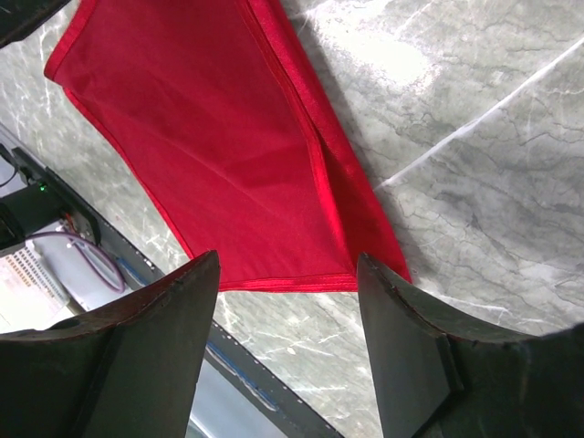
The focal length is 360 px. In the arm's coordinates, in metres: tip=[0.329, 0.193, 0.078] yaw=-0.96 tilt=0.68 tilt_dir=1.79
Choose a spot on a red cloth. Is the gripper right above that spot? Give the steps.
Red cloth: at (203, 91)
Spot straight below the gripper: (351, 204)
Offset right in the image ≈ -0.108 m
Offset up in the image ≈ 0.038 m
Image right, in the arm's axes = (cos(yaw), sin(yaw)) = (cos(-0.96), sin(-0.96)) = (0.574, -0.819)
Image up, in the arm's axes = (-sin(yaw), cos(yaw)) = (0.819, 0.574)
Move = offset right · image right + offset up · image up = -0.108 · (0.574, -0.819) + 0.038 · (0.819, 0.574) = (-0.031, 0.110) m
Target = tip + move = (0.329, 0.193) + (-0.031, 0.110) = (0.298, 0.303) m
Distance to move = √((-0.031)² + 0.110²) = 0.114 m
Lined up (within 0.02 m)? 0.114 ≥ 0.02, so no
